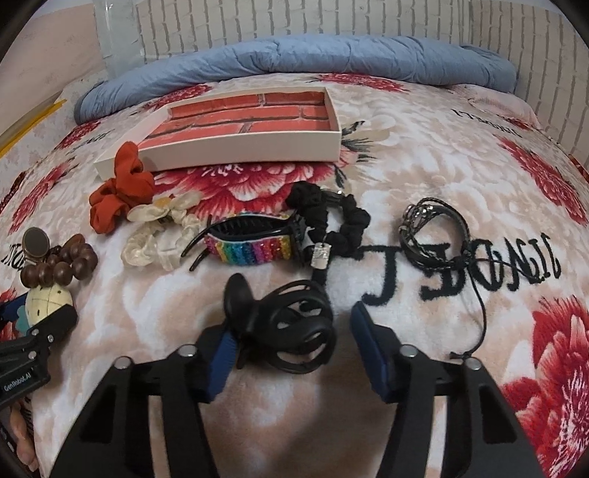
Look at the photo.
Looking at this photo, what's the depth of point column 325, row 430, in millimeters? It's roughly 79 mm from the lens.
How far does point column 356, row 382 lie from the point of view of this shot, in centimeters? About 9.5 cm.
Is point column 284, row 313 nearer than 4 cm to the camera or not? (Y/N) N
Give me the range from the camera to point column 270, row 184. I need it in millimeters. Its depth is about 215 mm.
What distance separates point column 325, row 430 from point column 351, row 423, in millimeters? I'd say 12 mm.
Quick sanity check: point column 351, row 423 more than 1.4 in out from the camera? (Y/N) Y
